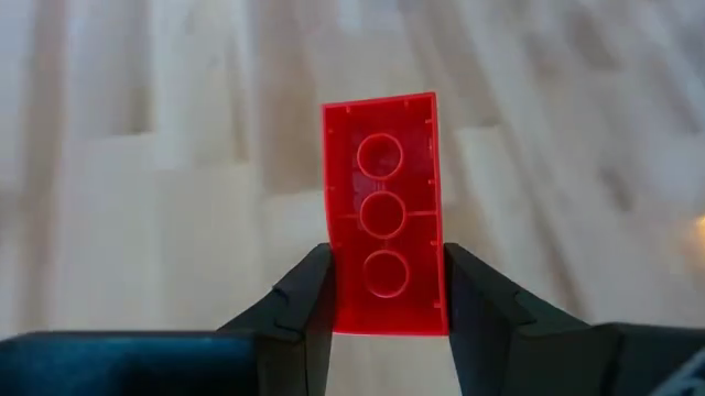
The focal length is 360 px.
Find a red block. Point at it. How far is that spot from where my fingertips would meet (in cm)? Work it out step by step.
Where the fingertips would meet: pixel (388, 263), depth ≈ 11.0 cm
Red block: pixel (384, 215), depth ≈ 9.9 cm
Forward = object depth - fingertip depth = 9.9 - 11.0 = -1.1 cm
Right of the fingertips ≈ -0.2 cm
Down from the fingertips ≈ -1.5 cm
Total distance = √(forward² + right² + down²) = √((-1.1)² + (-0.2)² + (-1.5)²) = 1.9 cm
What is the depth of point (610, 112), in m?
0.270
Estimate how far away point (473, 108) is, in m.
0.243
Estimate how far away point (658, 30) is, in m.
0.325
